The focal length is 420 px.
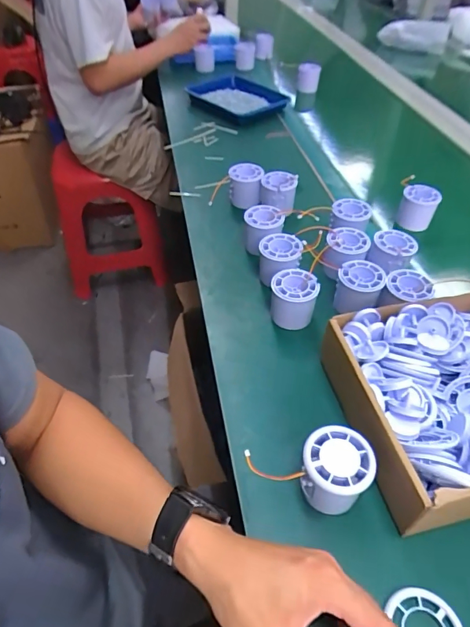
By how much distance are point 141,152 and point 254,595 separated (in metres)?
1.145

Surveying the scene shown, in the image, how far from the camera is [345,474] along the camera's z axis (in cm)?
33.7

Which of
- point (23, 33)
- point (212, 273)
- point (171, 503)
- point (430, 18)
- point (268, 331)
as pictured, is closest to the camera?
point (171, 503)

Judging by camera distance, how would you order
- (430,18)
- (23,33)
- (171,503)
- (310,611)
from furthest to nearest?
(23,33) > (430,18) > (171,503) > (310,611)

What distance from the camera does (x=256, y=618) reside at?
0.853ft

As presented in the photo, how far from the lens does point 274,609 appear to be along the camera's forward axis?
26.2 cm

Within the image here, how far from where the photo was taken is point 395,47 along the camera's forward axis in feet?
4.046

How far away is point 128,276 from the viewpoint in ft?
5.549

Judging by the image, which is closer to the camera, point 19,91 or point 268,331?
point 268,331

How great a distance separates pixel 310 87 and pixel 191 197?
522 millimetres

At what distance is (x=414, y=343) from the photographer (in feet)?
1.349

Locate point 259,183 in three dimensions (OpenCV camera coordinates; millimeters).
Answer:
(37, -198, 647)

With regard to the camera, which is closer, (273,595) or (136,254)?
(273,595)

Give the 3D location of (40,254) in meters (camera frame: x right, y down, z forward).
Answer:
(-0.736, -0.223, 1.598)

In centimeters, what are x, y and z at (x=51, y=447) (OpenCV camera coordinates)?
(-15.4, 11.3, 35.4)

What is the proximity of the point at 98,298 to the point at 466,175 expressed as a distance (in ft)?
3.953

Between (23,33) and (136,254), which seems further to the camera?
(23,33)

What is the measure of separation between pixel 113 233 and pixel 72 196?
0.402m

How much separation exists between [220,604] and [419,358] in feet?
0.892

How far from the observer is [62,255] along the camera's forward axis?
64.26 inches

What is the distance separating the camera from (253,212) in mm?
586

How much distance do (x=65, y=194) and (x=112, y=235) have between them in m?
0.405

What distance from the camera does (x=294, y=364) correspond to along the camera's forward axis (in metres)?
0.490
